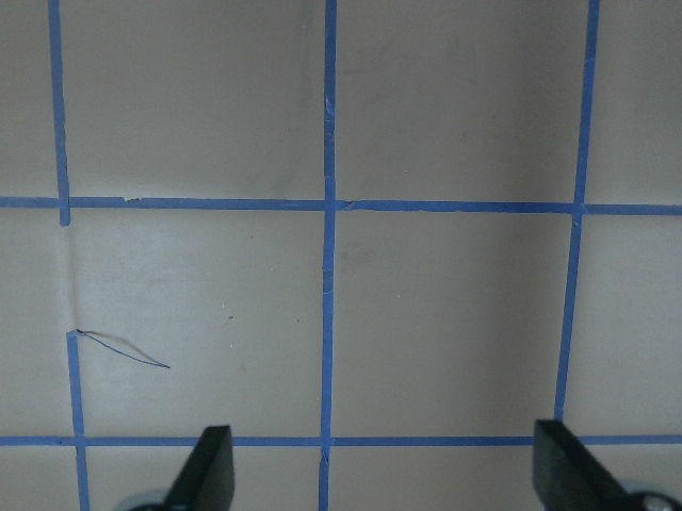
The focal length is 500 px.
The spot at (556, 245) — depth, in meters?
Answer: 0.479
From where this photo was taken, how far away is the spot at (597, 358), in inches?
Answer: 19.7
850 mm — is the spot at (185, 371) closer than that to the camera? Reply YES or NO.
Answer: YES
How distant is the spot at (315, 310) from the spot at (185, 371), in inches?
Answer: 5.6
